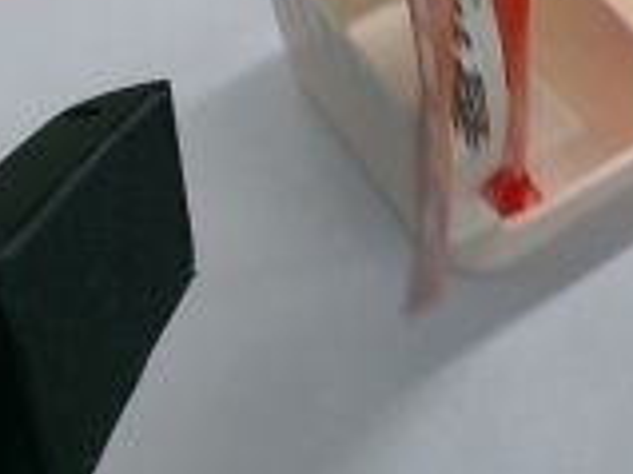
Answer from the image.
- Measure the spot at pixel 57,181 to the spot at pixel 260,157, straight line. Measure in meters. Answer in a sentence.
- A string stretched from the spot at pixel 57,181 to the spot at pixel 260,157 would measure 0.246m.
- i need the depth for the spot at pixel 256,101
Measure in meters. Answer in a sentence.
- From where the picture was taken, the spot at pixel 256,101 is about 0.339m away.
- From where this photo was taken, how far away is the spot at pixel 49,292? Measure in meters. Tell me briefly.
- The spot at pixel 49,292 is at a depth of 0.079m.
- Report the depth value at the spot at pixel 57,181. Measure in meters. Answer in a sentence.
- Along the camera's viewing axis, the spot at pixel 57,181 is 0.082m out.
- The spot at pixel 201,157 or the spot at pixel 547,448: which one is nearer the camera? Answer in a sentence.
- Out of the spot at pixel 201,157 and the spot at pixel 547,448, closest to the camera is the spot at pixel 547,448.
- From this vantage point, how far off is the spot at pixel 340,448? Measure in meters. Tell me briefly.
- The scene depth at the spot at pixel 340,448 is 0.278m.
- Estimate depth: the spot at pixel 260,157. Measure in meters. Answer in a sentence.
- The image puts the spot at pixel 260,157 at a depth of 0.327m.
